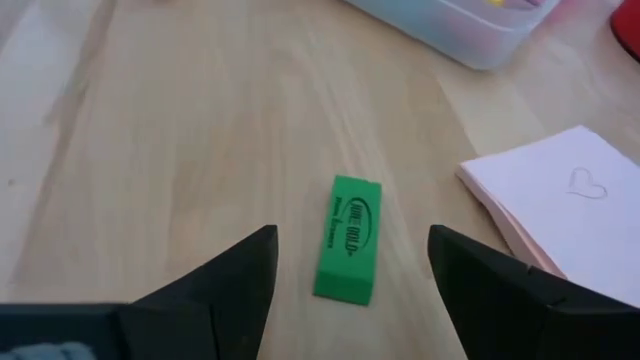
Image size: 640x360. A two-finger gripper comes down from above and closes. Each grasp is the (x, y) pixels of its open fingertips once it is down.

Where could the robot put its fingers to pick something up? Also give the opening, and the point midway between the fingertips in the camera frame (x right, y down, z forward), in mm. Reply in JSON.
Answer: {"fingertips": [[295, 224], [405, 246]], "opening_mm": 43, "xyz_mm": [11, 21, 125]}

